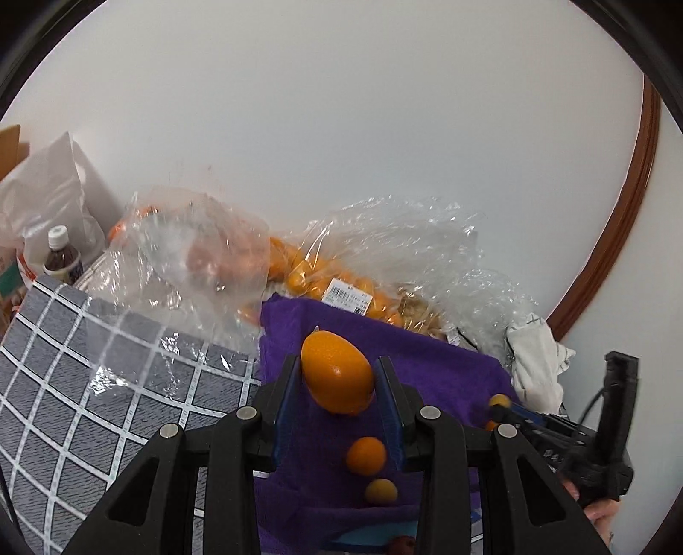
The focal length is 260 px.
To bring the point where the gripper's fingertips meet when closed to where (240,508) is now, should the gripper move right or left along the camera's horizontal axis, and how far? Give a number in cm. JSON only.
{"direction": "left", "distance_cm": 2.2}

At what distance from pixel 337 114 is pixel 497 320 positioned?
44.8 cm

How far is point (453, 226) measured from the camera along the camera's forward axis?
1.300 ft

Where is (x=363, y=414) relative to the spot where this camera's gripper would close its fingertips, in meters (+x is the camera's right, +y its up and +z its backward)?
(0.025, -0.076, -0.098)

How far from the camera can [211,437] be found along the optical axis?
0.070m

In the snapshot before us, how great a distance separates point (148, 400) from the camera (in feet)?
0.491

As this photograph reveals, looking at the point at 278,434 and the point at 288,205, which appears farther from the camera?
the point at 288,205

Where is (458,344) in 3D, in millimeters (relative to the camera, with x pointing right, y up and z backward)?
(181, -72, -361)

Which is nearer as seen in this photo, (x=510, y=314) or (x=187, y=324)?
(x=187, y=324)

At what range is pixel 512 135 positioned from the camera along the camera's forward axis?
1.026 feet

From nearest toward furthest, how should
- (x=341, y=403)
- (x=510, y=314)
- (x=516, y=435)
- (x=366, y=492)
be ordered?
(x=516, y=435) → (x=341, y=403) → (x=366, y=492) → (x=510, y=314)

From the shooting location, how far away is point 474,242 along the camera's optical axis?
41.7 cm

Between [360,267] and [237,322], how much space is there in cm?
19.5

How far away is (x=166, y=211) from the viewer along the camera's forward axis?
0.706 ft

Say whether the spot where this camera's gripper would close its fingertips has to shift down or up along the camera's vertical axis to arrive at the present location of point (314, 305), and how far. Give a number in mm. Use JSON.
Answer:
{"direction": "up", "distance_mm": 25}

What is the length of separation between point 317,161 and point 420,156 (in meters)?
0.152

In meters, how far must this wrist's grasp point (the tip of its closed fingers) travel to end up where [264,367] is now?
0.096

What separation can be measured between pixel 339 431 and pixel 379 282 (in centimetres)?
22.7

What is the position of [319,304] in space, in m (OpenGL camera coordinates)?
(-0.020, -0.008, -0.276)

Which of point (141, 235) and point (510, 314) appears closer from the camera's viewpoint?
point (141, 235)

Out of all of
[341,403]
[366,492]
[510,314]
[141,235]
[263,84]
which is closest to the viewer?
[341,403]

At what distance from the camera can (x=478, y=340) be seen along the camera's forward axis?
1.377ft

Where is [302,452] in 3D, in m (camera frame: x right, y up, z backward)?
(-0.026, -0.116, -0.170)

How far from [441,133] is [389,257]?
0.212 m

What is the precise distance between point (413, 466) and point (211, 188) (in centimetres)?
40.2

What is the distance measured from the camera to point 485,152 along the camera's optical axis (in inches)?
13.15

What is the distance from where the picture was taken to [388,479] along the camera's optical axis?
0.593ft
